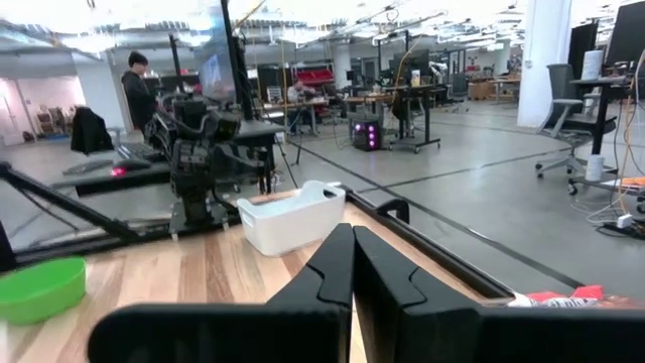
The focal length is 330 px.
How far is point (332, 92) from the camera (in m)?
5.628
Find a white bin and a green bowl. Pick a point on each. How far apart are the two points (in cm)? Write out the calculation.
White bin: at (285, 223), depth ≈ 57.1 cm
Green bowl: at (32, 306), depth ≈ 45.8 cm
Difference in the image plane ≈ 36.1 cm
Depth difference = 57.1 − 45.8 = 11.3 cm
Total distance = √(difference in the image plane² + depth difference²) = √(36.1² + 11.3²) = 37.8 cm
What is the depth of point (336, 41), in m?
5.450
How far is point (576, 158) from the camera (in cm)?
340.1
